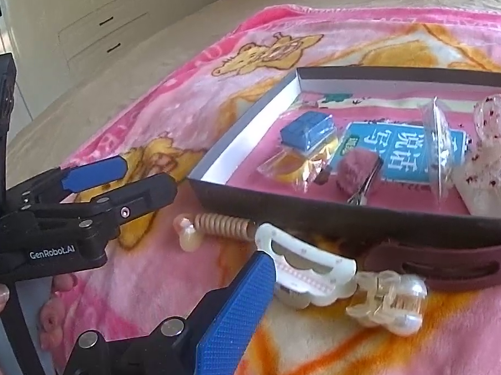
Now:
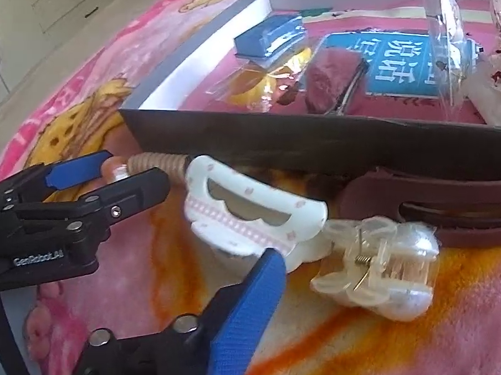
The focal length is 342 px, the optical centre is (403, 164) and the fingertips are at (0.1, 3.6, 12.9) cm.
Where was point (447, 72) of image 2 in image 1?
[438, 171]
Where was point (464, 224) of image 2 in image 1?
[445, 276]
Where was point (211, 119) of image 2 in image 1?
[268, 196]
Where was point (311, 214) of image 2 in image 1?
[346, 268]
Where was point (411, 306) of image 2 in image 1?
[408, 326]
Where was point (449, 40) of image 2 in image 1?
[439, 150]
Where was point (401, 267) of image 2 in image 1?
[402, 301]
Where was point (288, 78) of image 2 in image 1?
[322, 163]
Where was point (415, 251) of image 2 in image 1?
[412, 292]
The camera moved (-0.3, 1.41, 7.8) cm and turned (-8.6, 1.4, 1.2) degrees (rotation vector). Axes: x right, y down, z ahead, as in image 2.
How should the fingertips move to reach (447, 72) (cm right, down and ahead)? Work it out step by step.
Match in image 1: (438, 171)
Lens distortion: too large to triangulate
Estimated depth: about 15.9 cm
Right of the camera: about 2.1 cm
Down from the camera: about -4.5 cm
Offset = (right, down, depth) - fingertips = (2.1, -4.5, 15.9) - (0.1, 3.6, 12.9) = (2.0, -8.1, 3.0) cm
Would closing now pinch that exact spot? no
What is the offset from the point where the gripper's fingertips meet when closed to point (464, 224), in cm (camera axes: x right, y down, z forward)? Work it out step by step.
Match in image 1: (445, 276)
Lens distortion: small
Without the rotation = (445, 276) rotated by (8.6, -1.4, -1.2) degrees = (437, 220)
Parallax in x = 437 - 464 = -27 px
Pixels from centre = 437 - 403 = 34 px
Depth = (focal length * move right - pixels from centre * move ahead) / parallax = (342 * (-0.3) - 34 * 7.8) / (-27) = (-102.6 - 265.2) / (-27) = -367.8 / (-27) = 13.6 cm
Right of the camera = (x - centre x) * depth / focal length = (464 - 403) * 13.6 / 342 = 2.4 cm
Down from the camera = (y - centre y) * depth / focal length = (224 - 164) * 13.6 / 342 = 2.4 cm
Offset = (right, down, depth) - fingertips = (2.4, 2.4, 13.6) - (0.1, 3.6, 12.9) = (2.3, -1.2, 0.7) cm
Would closing now pinch that exact spot? maybe
